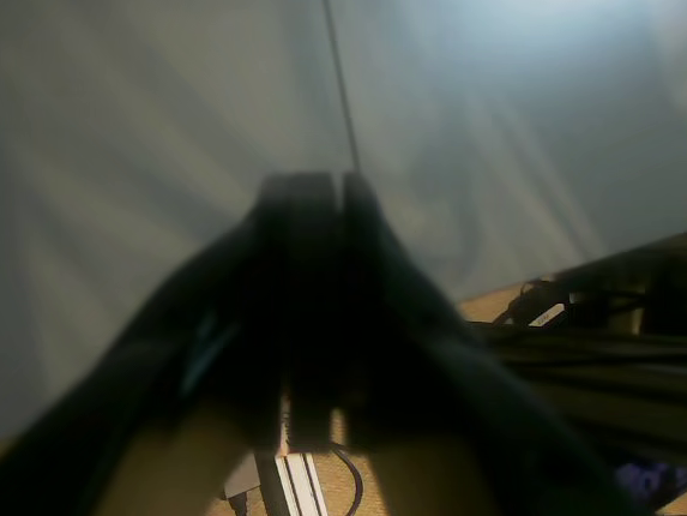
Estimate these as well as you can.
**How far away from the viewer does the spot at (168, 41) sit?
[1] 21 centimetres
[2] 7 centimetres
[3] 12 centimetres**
1

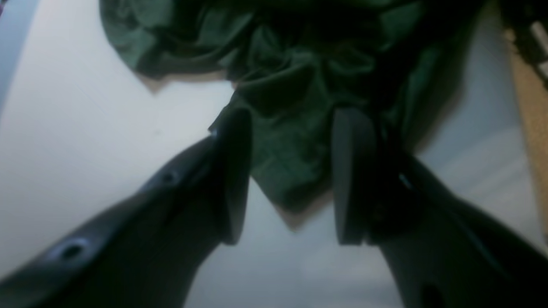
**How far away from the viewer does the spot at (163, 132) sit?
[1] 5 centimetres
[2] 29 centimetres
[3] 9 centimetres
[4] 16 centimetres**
2

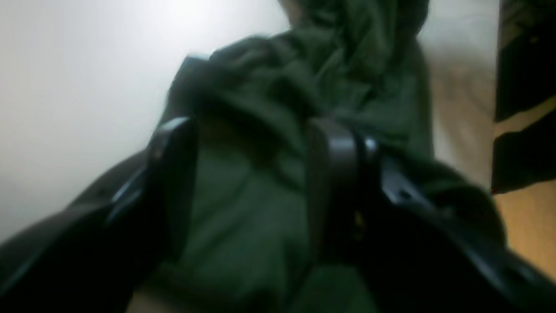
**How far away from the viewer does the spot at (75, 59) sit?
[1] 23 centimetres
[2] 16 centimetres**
1

